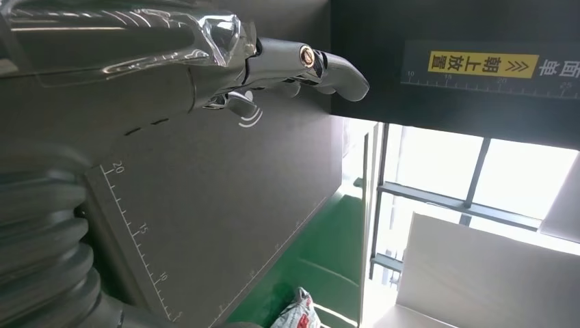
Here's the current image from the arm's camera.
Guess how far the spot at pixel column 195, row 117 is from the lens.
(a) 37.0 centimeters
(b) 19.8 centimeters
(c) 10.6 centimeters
(b)
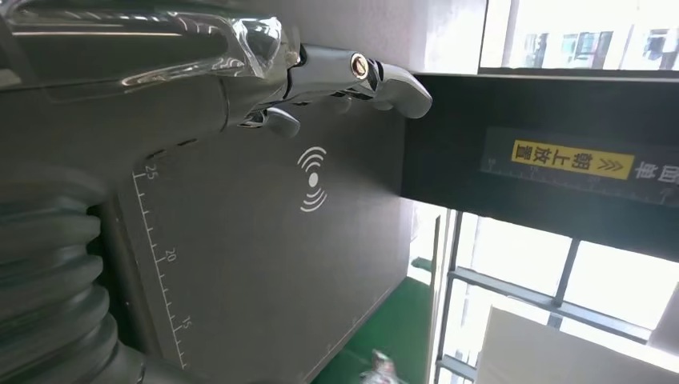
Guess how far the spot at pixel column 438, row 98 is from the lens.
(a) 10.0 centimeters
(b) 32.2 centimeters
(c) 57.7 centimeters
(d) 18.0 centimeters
(b)
